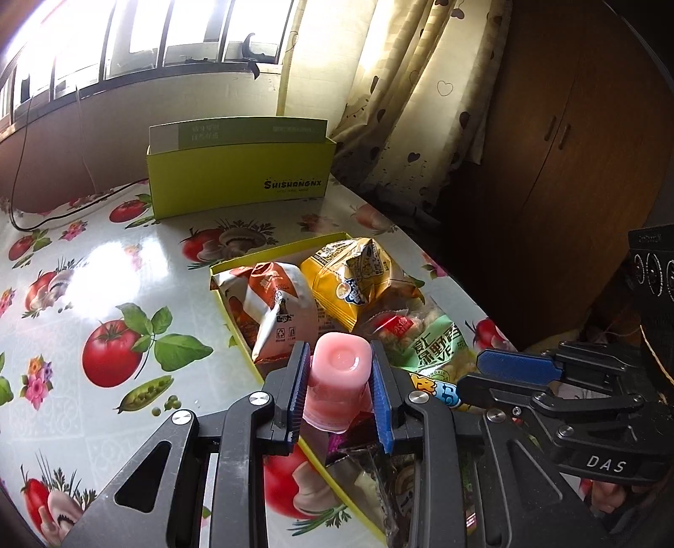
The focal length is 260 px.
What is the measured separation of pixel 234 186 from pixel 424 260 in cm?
27.9

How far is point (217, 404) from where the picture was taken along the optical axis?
157 millimetres

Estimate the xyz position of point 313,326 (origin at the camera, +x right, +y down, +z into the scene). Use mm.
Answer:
(-15, 29, 174)

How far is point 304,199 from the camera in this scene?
1.310 feet

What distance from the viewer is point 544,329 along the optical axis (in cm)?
68.7

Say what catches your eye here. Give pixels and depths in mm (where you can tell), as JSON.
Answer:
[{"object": "green box", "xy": [240, 181], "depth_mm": 321}, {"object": "pink jelly cup", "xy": [339, 375], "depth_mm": 99}, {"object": "table", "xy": [105, 270]}]

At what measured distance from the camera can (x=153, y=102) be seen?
342mm

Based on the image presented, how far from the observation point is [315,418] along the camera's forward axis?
0.392 ft

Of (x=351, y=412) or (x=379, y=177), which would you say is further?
(x=379, y=177)

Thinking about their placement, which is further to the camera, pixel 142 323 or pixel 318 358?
pixel 142 323

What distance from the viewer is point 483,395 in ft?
0.369

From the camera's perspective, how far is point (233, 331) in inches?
6.92

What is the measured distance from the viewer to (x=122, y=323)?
0.175 metres

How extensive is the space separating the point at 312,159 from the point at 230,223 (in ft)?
0.502

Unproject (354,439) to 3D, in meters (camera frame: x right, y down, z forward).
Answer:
(0.010, 0.085, 0.123)

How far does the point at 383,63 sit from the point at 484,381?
0.669 meters

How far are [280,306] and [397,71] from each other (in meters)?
0.614

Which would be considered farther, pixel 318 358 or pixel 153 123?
pixel 153 123
